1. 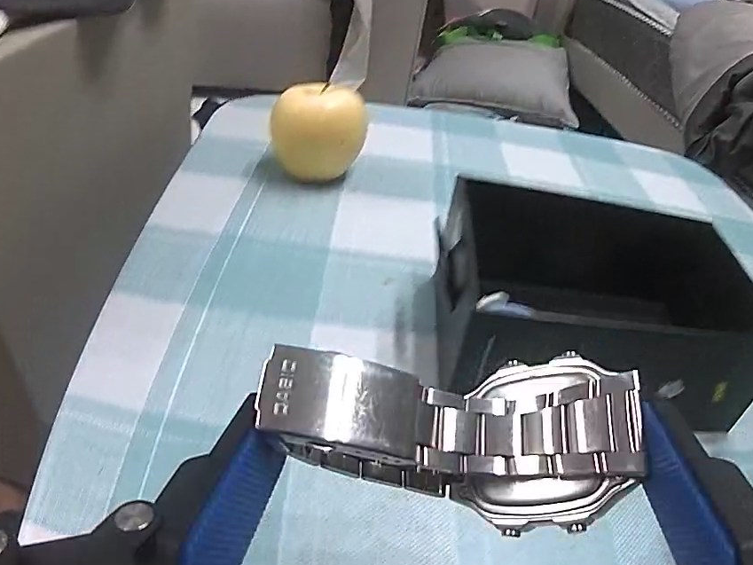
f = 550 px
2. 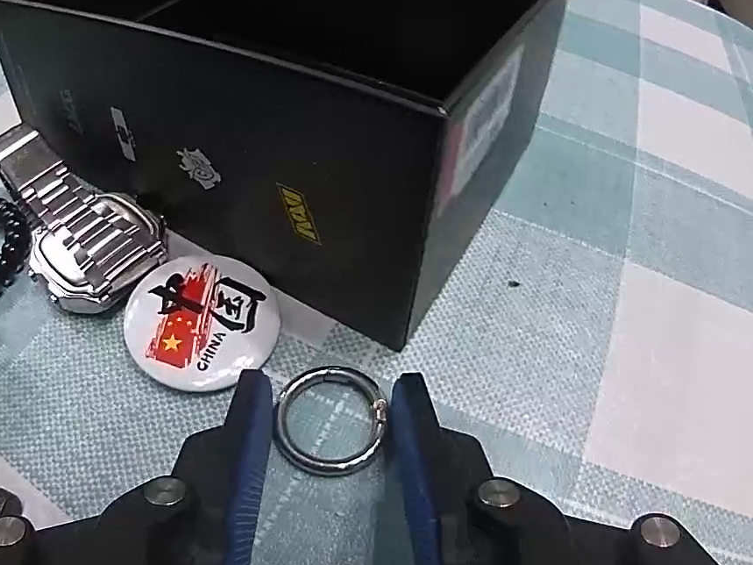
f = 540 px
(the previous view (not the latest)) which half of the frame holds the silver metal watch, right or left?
right
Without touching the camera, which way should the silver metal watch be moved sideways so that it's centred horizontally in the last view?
right
